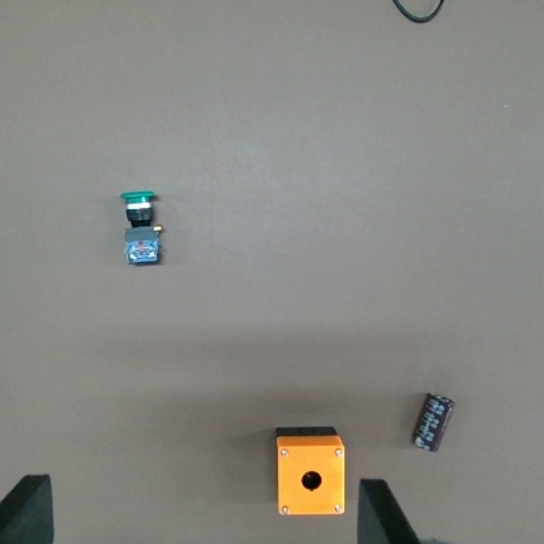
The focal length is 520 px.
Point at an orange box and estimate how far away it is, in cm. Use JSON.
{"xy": [312, 454], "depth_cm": 57.2}
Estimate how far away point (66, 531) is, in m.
0.641
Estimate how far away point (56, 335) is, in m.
0.614
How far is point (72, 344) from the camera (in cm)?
61.5
